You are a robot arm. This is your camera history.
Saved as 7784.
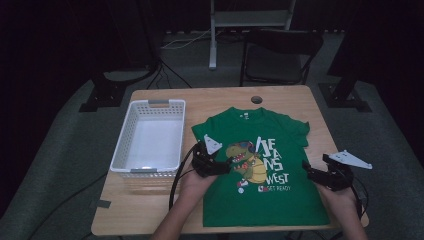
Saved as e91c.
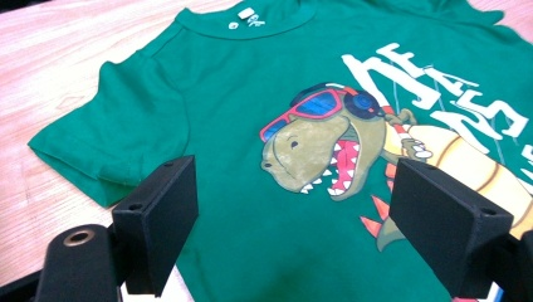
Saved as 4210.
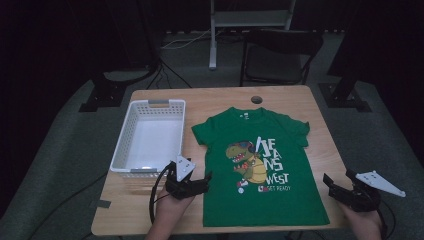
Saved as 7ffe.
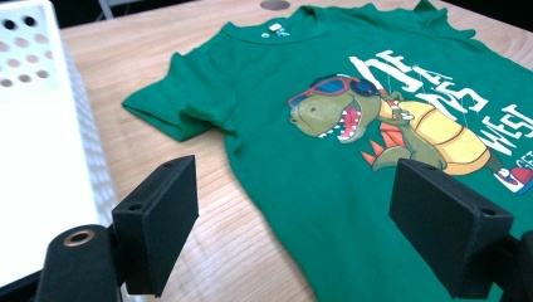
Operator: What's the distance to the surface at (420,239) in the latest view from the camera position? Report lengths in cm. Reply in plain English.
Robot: Around 8.3 centimetres.
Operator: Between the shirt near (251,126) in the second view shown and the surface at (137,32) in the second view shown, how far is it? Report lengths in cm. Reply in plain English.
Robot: About 18.0 centimetres.
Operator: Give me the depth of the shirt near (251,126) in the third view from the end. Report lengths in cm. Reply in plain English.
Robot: Depth: 19.8 centimetres.
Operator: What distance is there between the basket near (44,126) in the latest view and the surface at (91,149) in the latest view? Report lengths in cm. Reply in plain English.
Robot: Looks like 14.6 centimetres.
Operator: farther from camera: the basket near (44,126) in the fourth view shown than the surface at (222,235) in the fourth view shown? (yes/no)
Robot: yes
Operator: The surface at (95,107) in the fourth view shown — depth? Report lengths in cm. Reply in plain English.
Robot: The surface at (95,107) in the fourth view shown sits about 26.9 centimetres away.
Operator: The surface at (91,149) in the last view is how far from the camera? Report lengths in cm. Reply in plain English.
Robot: About 15.0 centimetres.
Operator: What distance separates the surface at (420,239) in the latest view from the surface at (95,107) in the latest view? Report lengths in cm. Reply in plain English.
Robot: About 29.4 centimetres.
